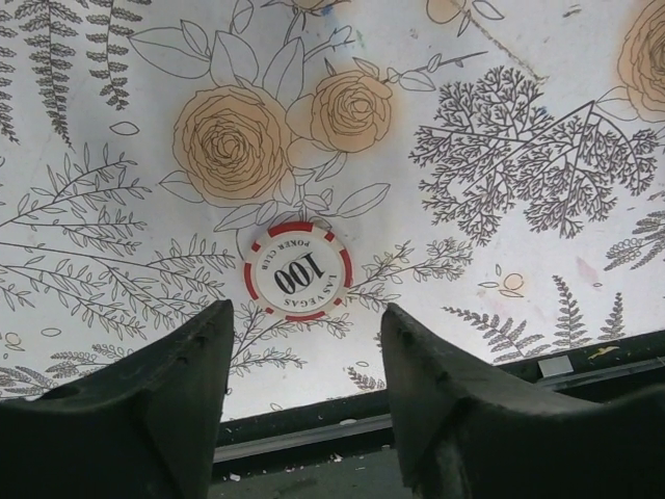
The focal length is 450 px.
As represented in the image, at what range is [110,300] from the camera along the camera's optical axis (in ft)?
0.556

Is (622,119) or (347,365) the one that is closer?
(622,119)

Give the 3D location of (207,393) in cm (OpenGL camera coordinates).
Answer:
(-3.2, -3.7, -11.3)

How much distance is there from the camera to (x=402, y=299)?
0.176 m

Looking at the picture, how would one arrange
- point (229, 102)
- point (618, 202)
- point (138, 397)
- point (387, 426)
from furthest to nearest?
point (387, 426) → point (618, 202) → point (229, 102) → point (138, 397)

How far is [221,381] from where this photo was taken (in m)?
0.131

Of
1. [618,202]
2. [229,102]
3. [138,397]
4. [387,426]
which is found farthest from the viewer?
[387,426]

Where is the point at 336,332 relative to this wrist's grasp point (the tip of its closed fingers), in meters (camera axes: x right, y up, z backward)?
(0.011, -0.013, -0.031)

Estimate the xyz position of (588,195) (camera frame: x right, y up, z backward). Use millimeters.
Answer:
(92, 19, -164)

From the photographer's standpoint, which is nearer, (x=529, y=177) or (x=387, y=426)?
(x=529, y=177)

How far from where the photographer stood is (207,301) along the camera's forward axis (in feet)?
0.563

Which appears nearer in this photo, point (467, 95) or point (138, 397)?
point (138, 397)

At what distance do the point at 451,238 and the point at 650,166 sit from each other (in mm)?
72

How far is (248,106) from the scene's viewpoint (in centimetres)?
14.5

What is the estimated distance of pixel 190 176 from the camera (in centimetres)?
15.3

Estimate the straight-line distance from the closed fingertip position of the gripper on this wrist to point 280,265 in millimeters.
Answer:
25

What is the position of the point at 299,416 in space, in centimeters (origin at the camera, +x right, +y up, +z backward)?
(-1.5, -7.5, -19.9)

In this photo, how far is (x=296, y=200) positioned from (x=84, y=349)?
4.26 inches

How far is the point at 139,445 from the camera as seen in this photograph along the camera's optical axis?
0.226ft

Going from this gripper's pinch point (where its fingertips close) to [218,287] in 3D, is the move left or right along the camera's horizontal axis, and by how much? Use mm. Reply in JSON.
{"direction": "left", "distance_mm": 34}

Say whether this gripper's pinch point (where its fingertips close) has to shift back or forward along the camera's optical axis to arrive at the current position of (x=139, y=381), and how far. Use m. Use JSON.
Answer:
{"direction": "back", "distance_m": 0.070}

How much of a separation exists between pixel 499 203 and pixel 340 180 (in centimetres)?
5.8

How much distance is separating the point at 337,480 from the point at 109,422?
18.0 cm

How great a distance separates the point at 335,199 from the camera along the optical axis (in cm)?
15.9

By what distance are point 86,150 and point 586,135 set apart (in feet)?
0.558

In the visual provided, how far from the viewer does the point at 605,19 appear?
0.465 feet
